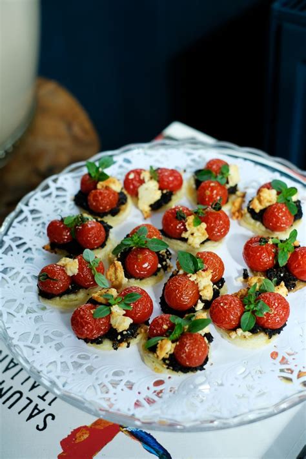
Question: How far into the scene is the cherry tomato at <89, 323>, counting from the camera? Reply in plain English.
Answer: 56.4 centimetres or so.

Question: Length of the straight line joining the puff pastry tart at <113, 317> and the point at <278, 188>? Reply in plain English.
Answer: approx 17.0 centimetres

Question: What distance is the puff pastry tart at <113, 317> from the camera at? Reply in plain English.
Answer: About 57.0 centimetres.

